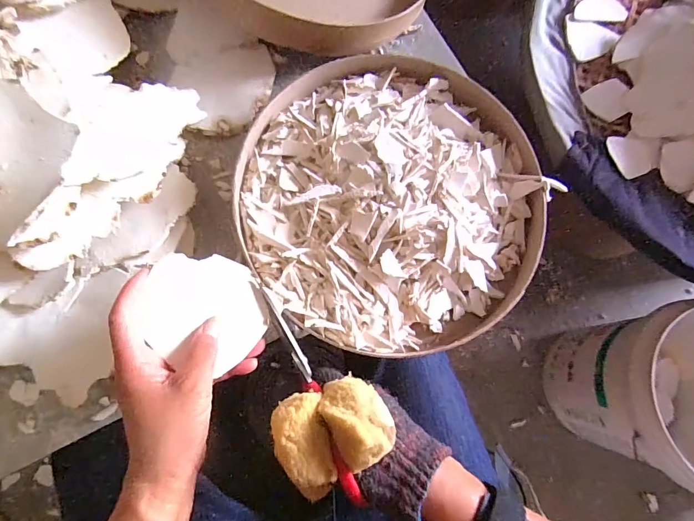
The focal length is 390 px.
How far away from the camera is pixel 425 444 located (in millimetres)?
290

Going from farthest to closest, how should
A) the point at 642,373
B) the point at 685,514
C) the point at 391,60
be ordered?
the point at 685,514
the point at 642,373
the point at 391,60

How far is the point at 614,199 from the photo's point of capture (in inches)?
24.19

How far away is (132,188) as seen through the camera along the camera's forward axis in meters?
0.363

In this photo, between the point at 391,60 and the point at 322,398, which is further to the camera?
the point at 391,60

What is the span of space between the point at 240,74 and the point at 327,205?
0.197m

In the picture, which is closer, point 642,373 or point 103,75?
point 103,75

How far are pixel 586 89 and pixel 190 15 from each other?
64.0 cm

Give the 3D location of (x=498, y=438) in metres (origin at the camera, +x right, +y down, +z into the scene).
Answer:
(0.336, 0.395, 0.859)

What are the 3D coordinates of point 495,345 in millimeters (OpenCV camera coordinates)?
(348, 199, 910)

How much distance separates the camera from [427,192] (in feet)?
1.245

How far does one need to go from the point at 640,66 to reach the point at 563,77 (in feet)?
0.402

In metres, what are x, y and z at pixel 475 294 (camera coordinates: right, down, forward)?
(0.129, 0.034, 0.388)

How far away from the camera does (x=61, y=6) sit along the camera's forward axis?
0.385 meters

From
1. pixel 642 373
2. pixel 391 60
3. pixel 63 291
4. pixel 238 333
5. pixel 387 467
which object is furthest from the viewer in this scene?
pixel 642 373

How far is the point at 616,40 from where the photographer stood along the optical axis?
682 mm

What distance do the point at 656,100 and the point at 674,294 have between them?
0.525m

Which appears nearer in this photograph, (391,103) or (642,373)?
(391,103)

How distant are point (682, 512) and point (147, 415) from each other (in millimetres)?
1054

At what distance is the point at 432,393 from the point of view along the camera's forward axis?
40.6cm

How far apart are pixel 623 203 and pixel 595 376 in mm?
316

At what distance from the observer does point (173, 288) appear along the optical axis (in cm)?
30.6

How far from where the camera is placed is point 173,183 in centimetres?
38.4
